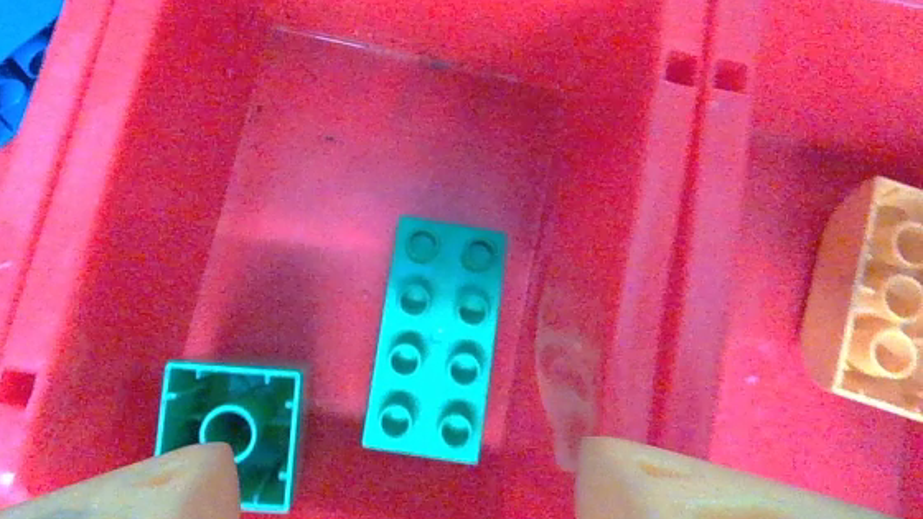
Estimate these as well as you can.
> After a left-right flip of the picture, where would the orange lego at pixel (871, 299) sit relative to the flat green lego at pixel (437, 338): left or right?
left
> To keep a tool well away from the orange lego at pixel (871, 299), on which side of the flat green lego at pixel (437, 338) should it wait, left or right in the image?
left
